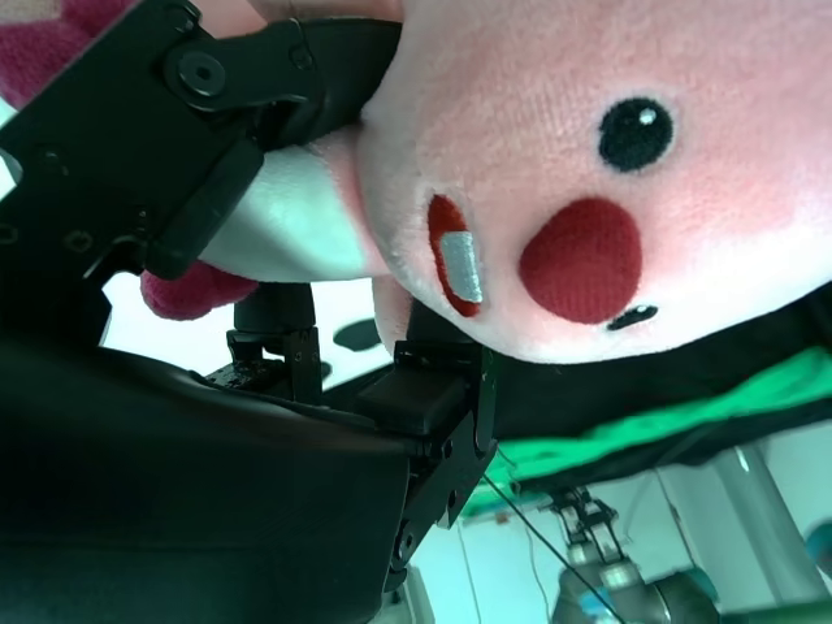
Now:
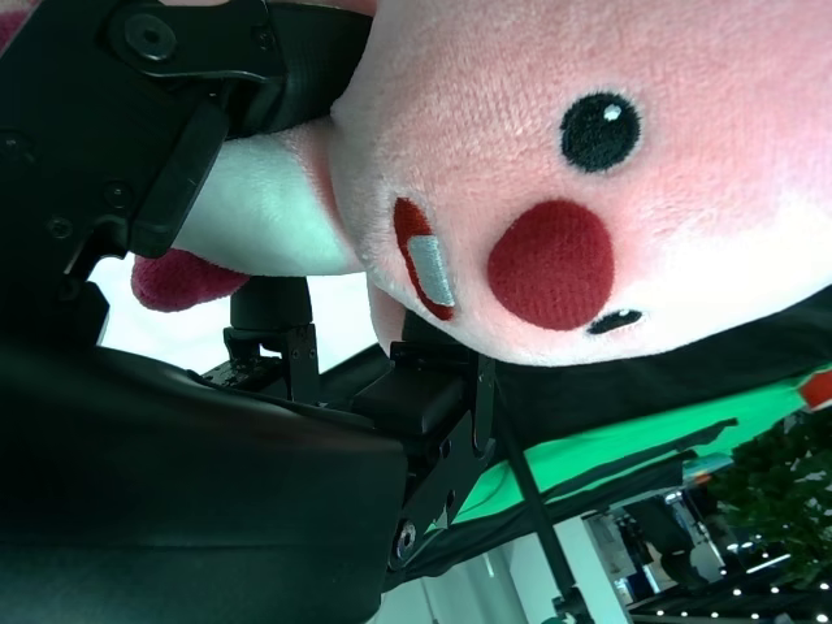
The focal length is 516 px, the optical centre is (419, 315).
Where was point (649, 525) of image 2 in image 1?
out of view
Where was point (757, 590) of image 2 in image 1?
out of view
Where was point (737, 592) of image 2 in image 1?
out of view
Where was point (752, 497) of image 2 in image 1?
out of view
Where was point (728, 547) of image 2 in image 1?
out of view
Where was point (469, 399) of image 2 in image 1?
on the gripper
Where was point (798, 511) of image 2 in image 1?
out of view
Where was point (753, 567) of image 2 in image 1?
out of view
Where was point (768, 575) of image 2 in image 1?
out of view
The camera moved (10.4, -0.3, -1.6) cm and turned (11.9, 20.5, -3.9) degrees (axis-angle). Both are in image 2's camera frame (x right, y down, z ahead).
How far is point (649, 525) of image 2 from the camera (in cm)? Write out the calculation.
In image 1: out of view, so can't triangulate
Estimated depth ≈ 247.6 cm
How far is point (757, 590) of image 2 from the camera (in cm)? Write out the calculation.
In image 1: out of view, so can't triangulate
Estimated depth ≈ 538.0 cm
